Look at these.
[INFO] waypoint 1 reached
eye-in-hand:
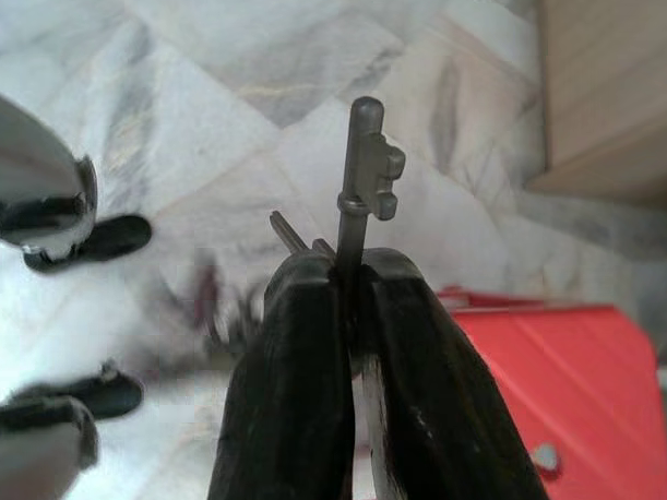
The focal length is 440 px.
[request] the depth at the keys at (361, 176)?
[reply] About 81 mm.
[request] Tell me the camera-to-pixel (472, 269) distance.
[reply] About 863 mm.
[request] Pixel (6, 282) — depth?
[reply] About 681 mm.
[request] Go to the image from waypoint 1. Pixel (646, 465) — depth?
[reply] About 393 mm.
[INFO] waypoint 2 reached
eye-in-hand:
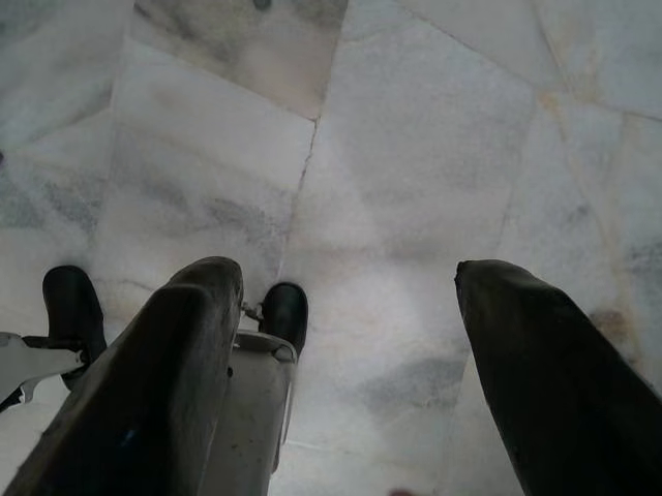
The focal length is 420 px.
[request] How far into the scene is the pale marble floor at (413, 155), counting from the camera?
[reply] About 636 mm.
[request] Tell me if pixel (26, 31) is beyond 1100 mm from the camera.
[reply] No.
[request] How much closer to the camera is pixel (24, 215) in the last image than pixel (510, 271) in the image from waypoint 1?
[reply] 259 mm.
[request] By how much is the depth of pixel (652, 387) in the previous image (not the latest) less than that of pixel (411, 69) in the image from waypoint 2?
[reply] 226 mm.
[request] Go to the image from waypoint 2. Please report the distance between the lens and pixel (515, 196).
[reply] About 644 mm.
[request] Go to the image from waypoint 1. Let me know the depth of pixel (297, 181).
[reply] About 808 mm.
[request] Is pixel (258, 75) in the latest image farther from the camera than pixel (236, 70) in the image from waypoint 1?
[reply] No.
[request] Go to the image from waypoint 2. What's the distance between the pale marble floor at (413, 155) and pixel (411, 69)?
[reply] About 131 mm.
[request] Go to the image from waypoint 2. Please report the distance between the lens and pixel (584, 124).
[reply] About 646 mm.
